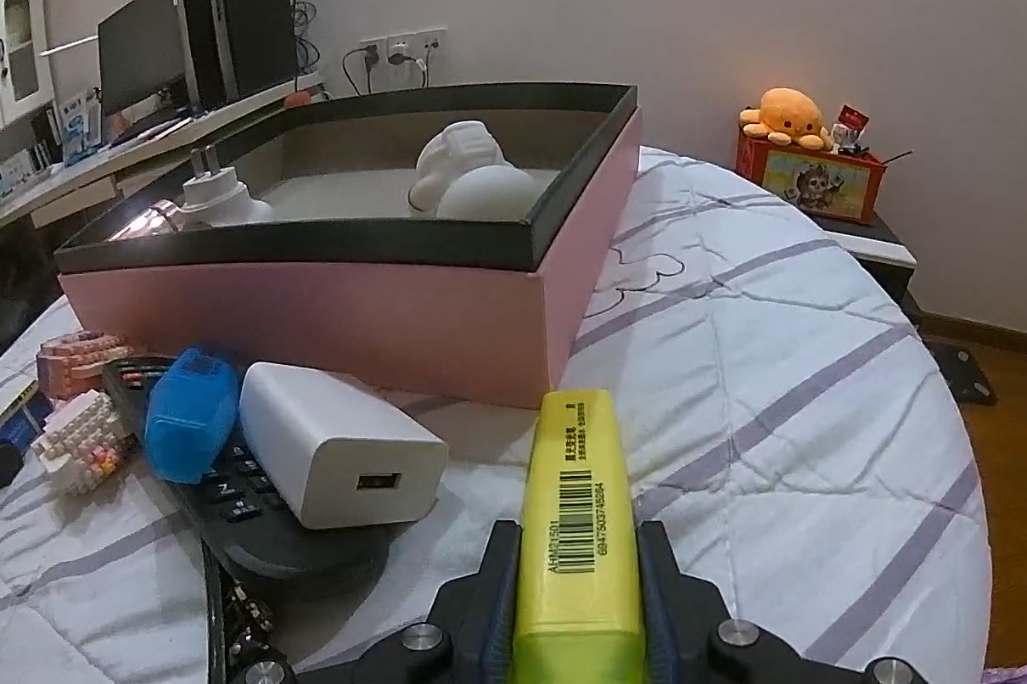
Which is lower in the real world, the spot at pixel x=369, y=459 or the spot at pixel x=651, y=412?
the spot at pixel x=651, y=412

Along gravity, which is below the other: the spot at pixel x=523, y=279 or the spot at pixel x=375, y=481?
the spot at pixel x=375, y=481

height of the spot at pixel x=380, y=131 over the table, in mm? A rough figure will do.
30 millimetres

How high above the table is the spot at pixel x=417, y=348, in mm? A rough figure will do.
16 millimetres

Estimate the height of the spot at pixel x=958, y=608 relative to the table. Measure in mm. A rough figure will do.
0 millimetres

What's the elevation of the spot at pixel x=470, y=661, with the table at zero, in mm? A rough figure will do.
29 millimetres

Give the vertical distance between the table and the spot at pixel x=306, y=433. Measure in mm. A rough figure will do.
33 millimetres

